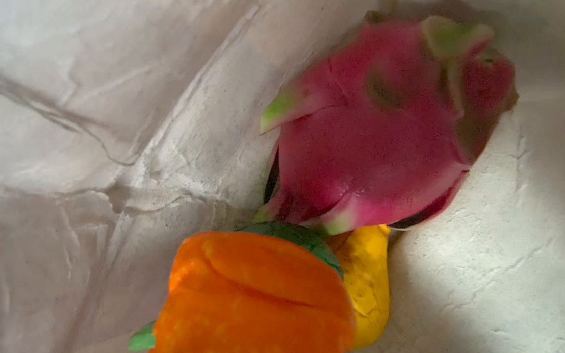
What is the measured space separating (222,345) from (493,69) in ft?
0.44

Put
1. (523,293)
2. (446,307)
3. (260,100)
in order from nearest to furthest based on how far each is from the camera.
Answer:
(260,100) < (523,293) < (446,307)

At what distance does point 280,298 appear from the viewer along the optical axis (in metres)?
0.09

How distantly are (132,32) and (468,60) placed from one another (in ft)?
0.40

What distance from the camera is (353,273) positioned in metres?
0.20

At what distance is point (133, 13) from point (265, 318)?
7.2 centimetres

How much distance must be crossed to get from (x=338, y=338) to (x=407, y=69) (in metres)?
0.10

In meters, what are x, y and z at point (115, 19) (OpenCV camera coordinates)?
(-0.036, -0.032, 0.071)

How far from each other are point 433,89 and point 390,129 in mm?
20

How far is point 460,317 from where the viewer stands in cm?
21.0

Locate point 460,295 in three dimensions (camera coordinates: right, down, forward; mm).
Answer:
(99, 64, 212)

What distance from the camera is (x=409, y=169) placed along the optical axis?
14.9 centimetres

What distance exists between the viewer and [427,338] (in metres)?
0.22

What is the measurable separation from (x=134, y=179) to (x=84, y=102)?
6.0 centimetres

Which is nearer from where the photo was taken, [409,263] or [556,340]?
[556,340]

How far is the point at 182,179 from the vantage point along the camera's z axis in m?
0.16

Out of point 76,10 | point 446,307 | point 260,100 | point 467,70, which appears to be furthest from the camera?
point 446,307

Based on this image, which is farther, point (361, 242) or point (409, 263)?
point (409, 263)

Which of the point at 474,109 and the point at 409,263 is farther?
the point at 409,263

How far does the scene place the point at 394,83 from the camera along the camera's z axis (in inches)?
5.73

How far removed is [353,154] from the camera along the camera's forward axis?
0.490ft

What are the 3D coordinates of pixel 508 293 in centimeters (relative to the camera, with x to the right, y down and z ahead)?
(11.6, 5.8, 19.8)

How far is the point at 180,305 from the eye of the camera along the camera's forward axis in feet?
0.26
